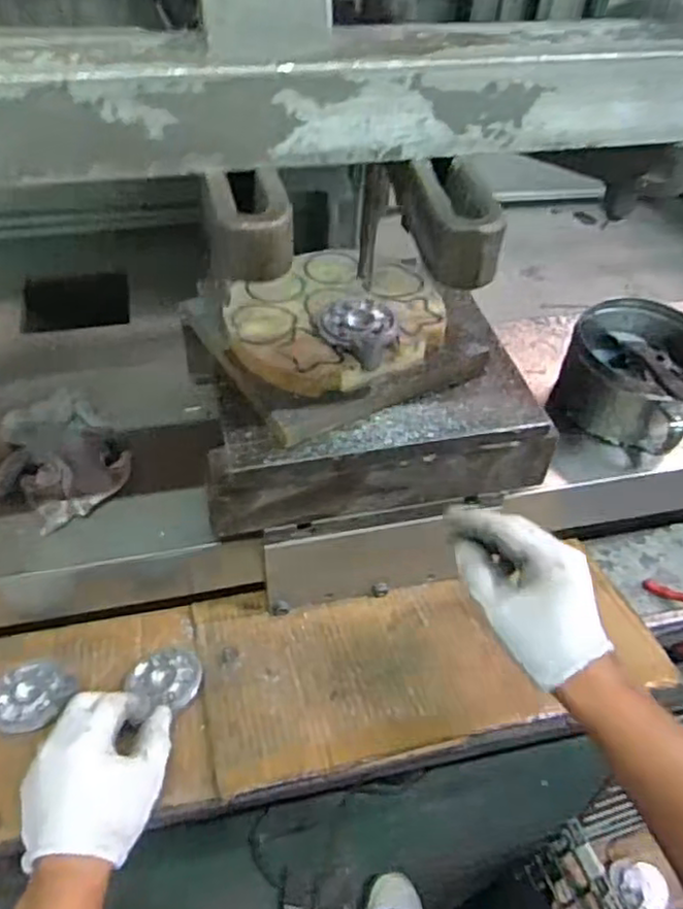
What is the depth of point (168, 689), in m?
0.57
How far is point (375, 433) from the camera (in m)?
0.54
